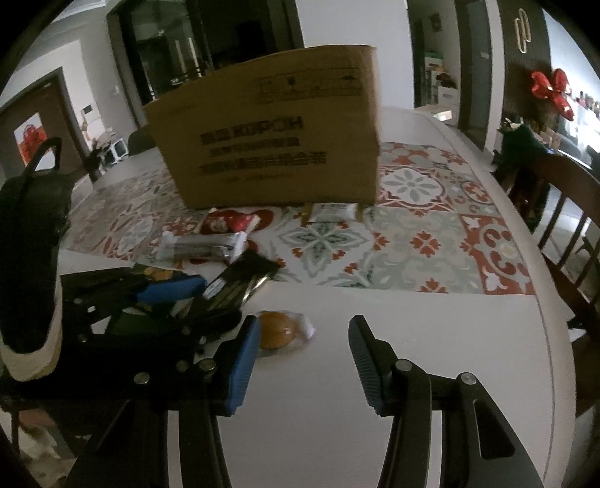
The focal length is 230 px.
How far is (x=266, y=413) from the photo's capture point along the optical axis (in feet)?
0.36

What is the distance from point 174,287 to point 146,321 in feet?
0.16

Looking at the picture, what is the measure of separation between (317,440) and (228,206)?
0.796 feet

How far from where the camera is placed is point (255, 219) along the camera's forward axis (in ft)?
0.72

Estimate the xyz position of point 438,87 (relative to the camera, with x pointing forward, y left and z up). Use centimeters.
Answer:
(211.1, -185.7, 235.3)

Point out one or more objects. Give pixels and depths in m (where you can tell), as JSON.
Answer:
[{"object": "patterned tile mat", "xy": [413, 233], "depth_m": 0.186}, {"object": "round white table", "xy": [413, 357]}]

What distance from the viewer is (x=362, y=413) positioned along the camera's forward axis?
103mm

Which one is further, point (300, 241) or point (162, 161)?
point (162, 161)

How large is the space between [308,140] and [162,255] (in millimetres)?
183

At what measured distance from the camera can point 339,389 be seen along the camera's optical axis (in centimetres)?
11.5

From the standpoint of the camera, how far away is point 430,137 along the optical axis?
0.33 meters

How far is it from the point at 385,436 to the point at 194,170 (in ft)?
0.92

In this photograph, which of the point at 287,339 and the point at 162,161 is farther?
the point at 162,161

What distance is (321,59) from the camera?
11.9 centimetres

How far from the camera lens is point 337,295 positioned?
0.519 feet

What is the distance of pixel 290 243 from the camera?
0.20 metres

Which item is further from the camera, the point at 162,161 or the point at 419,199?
the point at 162,161

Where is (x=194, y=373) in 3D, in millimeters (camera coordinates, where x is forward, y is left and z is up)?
(69, 39, -41)
